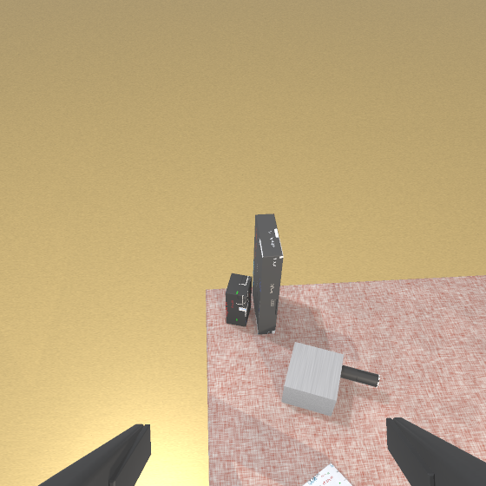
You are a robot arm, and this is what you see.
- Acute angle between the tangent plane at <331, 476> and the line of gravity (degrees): 55
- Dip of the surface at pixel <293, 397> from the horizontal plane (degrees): 90
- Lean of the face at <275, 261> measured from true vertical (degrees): 0
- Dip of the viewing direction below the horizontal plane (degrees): 45
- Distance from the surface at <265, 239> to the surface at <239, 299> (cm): 11
